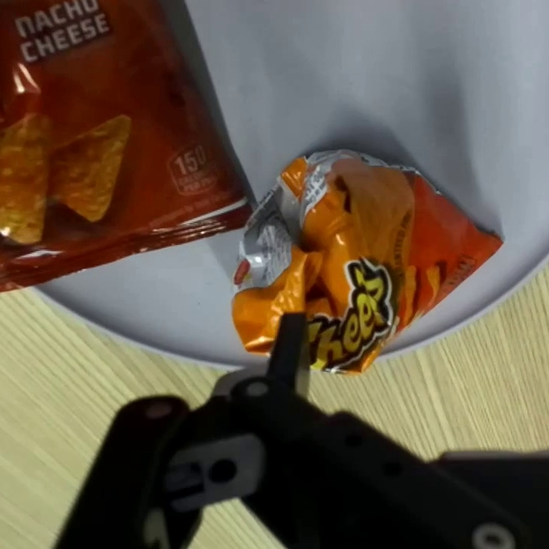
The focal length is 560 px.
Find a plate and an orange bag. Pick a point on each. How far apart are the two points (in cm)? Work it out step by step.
Plate: pixel (533, 99), depth ≈ 20.8 cm
Orange bag: pixel (360, 251), depth ≈ 17.1 cm
Difference in the image plane ≈ 8.7 cm
Depth difference = 20.8 − 17.1 = 3.7 cm
Distance = √(difference in the image plane² + depth difference²) = √(8.7² + 3.7²) = 9.5 cm
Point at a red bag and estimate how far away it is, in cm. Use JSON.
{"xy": [66, 161], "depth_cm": 17.4}
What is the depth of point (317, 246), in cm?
18.1
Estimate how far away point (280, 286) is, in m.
0.185
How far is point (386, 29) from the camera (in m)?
0.194
